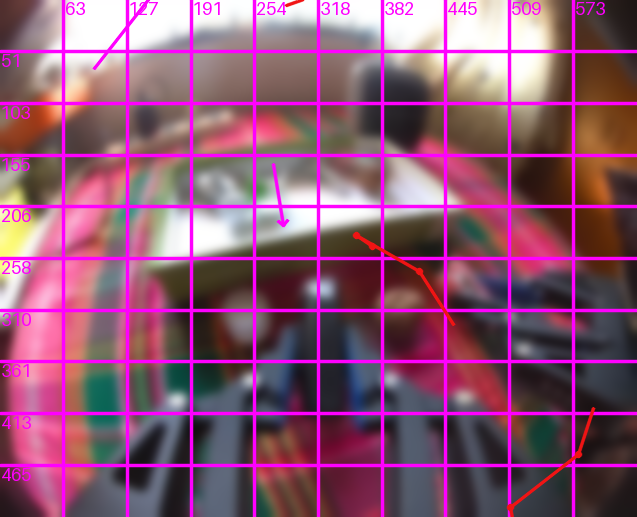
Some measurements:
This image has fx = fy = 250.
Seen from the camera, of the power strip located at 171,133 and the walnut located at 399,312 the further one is the power strip.
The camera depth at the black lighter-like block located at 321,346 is four inches.
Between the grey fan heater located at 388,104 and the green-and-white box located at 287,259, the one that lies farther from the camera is the grey fan heater.
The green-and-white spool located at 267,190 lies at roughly seven inches from the camera.
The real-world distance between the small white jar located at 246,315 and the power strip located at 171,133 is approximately fourteen inches.
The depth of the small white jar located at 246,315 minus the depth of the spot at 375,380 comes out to two inches.
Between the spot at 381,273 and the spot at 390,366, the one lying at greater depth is the spot at 381,273.
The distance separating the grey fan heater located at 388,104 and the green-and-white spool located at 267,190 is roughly eight inches.
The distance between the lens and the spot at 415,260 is seven inches.
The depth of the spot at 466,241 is eight inches.
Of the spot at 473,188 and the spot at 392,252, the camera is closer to the spot at 392,252.
